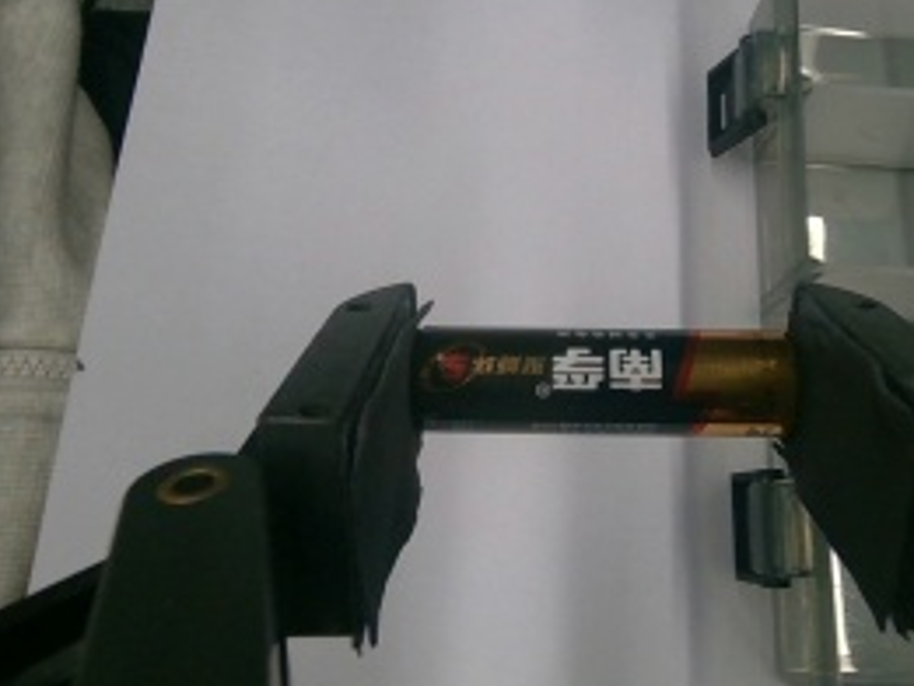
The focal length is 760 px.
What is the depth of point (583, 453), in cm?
20.5
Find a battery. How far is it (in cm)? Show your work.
Location: (506, 379)
Endpoints: (414, 383), (793, 383)
Apparent size = 793 - 414 = 379 px
Physical size: about 4.2 cm
Depth = focal length * physical size / apparent size = 760 * 4.2 / 379 = 8.4 cm
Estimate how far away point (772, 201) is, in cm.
21.9
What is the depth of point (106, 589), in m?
0.052
